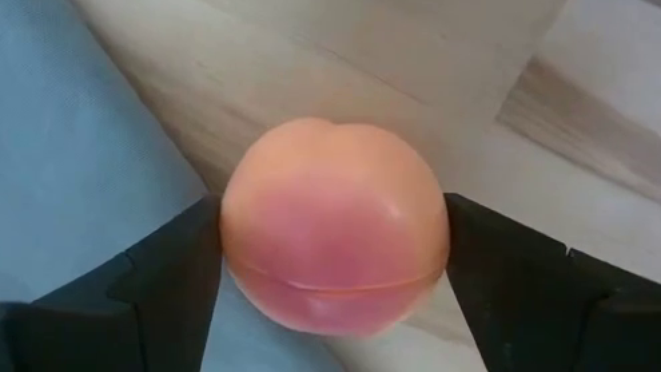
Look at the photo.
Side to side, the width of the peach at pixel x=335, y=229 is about 0.049 metres.
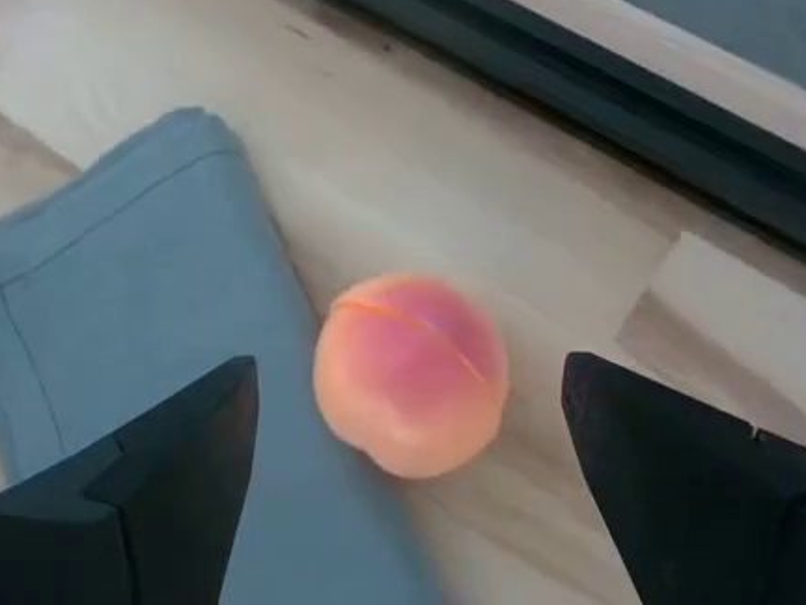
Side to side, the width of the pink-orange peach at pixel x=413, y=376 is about 0.053 metres.
